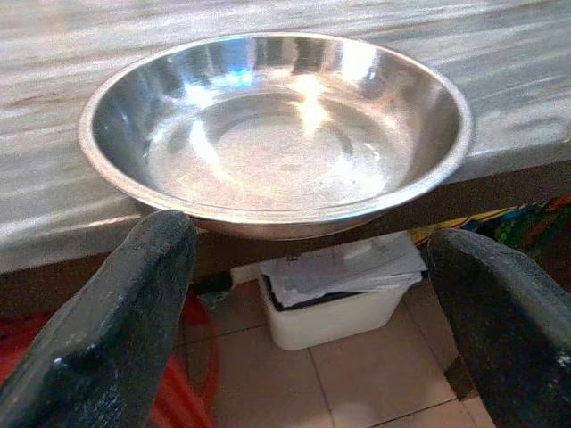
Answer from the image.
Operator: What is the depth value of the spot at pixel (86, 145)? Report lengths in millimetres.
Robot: 130 millimetres
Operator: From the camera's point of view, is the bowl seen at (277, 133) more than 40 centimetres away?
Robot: no
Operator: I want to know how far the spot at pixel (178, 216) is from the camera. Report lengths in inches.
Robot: 3.6 inches
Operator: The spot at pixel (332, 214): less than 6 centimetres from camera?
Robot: no
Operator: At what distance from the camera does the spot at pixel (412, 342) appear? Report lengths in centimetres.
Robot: 87.4 centimetres
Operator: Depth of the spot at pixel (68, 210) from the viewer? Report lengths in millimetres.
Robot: 153 millimetres
